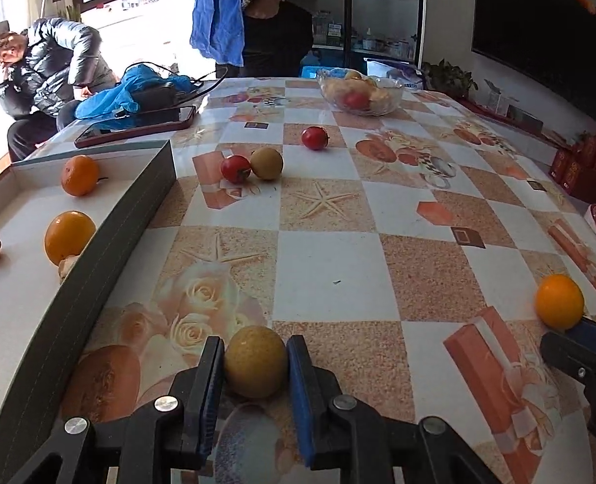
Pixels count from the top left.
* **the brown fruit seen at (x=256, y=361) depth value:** 9.9 cm
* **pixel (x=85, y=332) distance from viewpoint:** 11.5 cm
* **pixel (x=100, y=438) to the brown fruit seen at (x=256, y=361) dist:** 5.9 cm
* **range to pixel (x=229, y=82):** 51.4 cm
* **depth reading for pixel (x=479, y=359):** 12.5 cm
